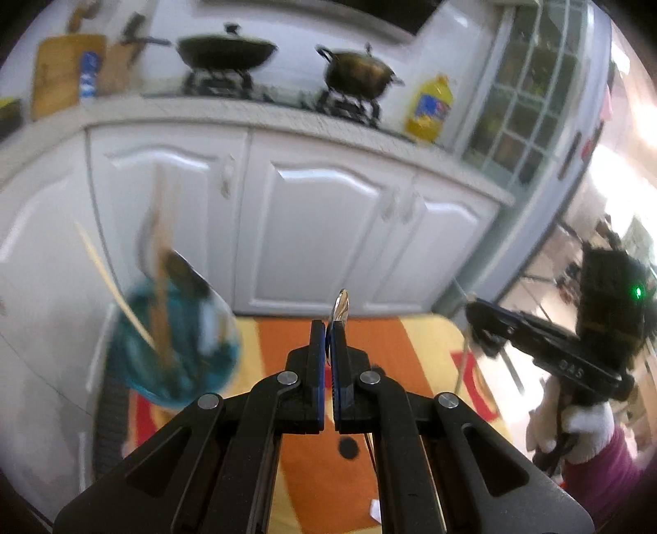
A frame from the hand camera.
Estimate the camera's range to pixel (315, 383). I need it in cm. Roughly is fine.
Approx. 8 cm.

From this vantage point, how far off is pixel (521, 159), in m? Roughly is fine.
Approx. 0.71 m.

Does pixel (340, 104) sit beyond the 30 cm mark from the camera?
Yes.

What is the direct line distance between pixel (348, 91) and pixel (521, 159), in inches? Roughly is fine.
Approx. 28 in.

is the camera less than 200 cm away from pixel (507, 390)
Yes.

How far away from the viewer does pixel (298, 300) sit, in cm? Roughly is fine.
Approx. 92 cm.

